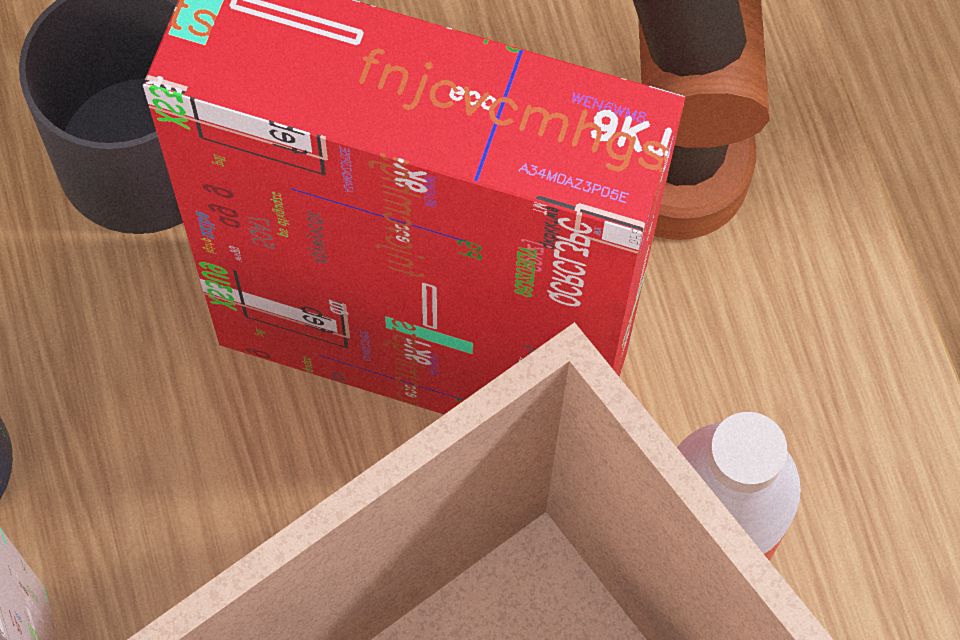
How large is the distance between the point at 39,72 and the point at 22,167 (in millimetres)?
78

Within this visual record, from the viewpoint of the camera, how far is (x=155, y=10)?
1.037 metres

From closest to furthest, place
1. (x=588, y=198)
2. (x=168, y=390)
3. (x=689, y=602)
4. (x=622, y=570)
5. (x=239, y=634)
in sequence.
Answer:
1. (x=588, y=198)
2. (x=239, y=634)
3. (x=689, y=602)
4. (x=622, y=570)
5. (x=168, y=390)

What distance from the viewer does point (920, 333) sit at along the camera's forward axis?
1.073 meters

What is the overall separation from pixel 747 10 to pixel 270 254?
24.0cm

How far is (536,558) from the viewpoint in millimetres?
1027

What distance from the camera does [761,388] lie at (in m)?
1.062

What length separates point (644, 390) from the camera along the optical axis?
106.0cm

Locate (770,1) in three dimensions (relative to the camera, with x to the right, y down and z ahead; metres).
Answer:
(0.153, -0.167, 1.137)

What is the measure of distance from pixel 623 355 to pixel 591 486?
111mm

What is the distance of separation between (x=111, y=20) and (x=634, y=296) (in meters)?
0.311

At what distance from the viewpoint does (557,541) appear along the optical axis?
1030mm

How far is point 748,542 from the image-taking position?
0.808 metres

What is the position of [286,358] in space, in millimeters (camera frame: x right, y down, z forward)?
(-94, 19, 1050)

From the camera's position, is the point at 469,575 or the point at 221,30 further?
the point at 469,575

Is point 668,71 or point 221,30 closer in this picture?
point 221,30

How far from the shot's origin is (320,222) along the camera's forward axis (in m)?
0.871
